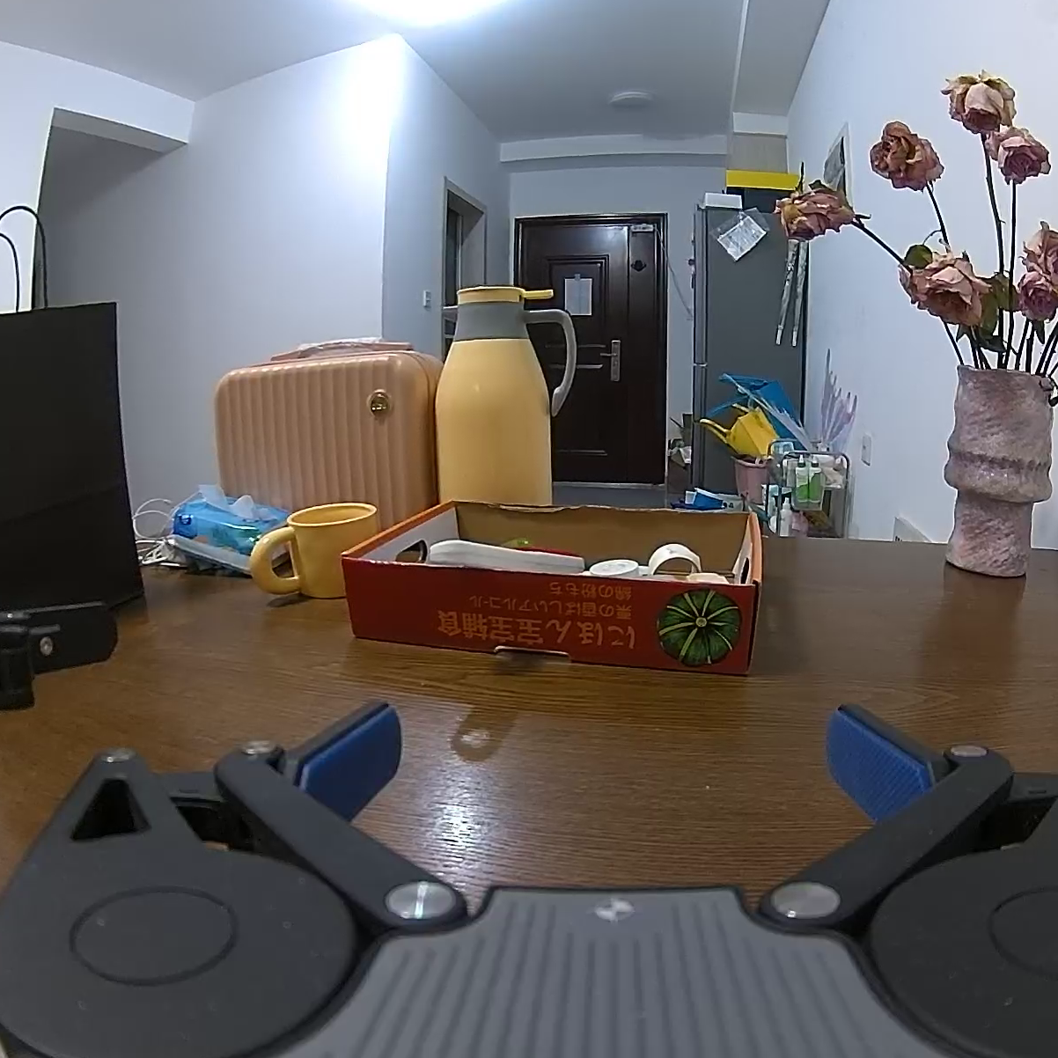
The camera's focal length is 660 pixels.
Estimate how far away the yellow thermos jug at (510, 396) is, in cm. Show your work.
True size ≈ 14.9 cm
Endpoints: (437, 389), (563, 401)
Size in the image = √((563 − 437)² + (401 − 389)²) = 127 px
Depth = focal length × true size / size in the image = 660 × 14.9 / 127 = 77.4 cm
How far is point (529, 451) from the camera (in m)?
0.75
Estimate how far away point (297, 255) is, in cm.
267.0
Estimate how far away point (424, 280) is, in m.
3.20
